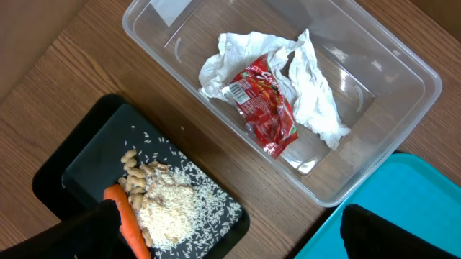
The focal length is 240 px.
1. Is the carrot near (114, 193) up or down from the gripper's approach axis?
down
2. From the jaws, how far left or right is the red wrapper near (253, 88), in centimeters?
2.8 right
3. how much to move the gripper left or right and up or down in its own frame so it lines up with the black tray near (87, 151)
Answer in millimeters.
221 left / 115 down
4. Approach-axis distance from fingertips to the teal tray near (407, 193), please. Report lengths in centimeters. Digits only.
18.9
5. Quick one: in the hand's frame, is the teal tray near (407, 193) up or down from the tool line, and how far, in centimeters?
15.6 down
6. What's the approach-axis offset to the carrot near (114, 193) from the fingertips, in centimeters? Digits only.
18.7
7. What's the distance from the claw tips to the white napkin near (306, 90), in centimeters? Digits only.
25.9
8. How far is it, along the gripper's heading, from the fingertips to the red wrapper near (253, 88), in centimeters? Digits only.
22.0
